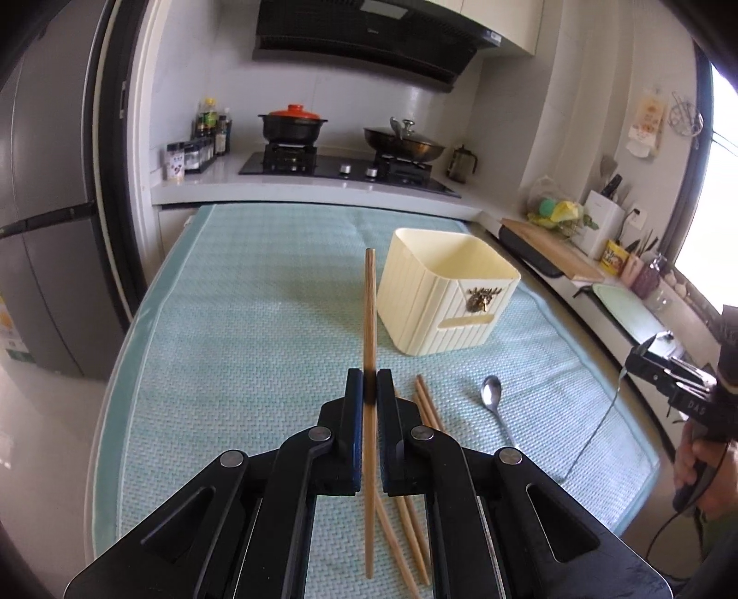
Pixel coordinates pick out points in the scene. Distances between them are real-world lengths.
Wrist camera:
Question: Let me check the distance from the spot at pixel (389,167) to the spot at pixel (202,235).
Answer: 706 mm

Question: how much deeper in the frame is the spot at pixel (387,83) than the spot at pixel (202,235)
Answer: 482 mm

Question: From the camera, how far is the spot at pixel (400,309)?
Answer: 362 mm

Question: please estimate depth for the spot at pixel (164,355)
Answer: 282 mm

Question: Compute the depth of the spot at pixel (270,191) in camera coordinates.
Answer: 682 mm

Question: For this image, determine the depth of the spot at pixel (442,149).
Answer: 940 mm

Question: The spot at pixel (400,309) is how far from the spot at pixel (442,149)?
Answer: 867 mm

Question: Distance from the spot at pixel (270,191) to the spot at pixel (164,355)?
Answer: 539 mm

